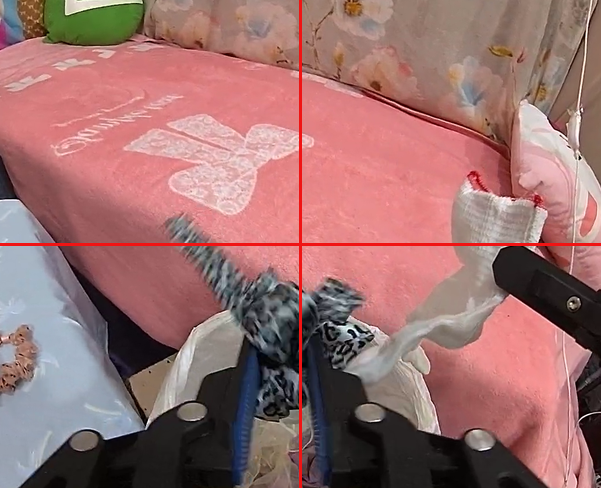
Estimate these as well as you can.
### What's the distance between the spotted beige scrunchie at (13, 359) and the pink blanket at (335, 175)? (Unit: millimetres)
474 millimeters

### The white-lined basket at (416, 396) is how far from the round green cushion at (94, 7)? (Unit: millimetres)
1266 millimeters

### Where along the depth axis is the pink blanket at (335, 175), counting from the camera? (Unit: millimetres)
525 millimeters

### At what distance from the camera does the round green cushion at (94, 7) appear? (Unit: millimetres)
803 millimeters

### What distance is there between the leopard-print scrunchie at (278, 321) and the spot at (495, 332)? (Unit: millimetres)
352 millimeters

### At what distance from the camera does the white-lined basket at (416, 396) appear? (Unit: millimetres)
312 millimeters

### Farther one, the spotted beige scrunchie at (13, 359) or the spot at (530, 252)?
the spotted beige scrunchie at (13, 359)

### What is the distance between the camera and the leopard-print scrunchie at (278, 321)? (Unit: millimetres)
120 millimeters

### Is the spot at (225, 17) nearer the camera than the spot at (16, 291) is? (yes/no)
no

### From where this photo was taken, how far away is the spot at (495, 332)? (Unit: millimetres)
368 millimeters

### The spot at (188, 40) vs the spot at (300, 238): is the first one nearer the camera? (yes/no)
no

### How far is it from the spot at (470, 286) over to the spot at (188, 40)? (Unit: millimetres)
1136 millimeters

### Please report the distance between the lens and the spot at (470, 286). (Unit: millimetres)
136 millimeters

